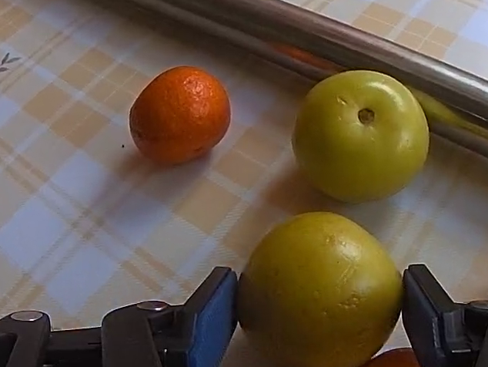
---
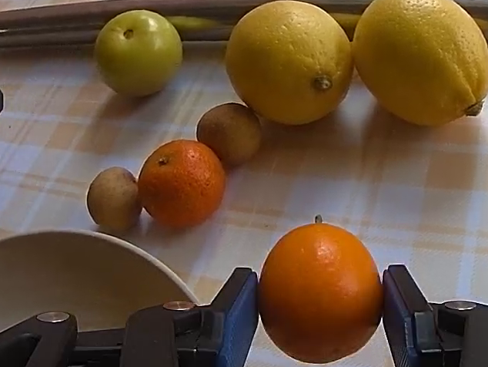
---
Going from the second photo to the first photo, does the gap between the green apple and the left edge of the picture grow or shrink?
grow
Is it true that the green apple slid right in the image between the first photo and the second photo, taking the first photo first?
no
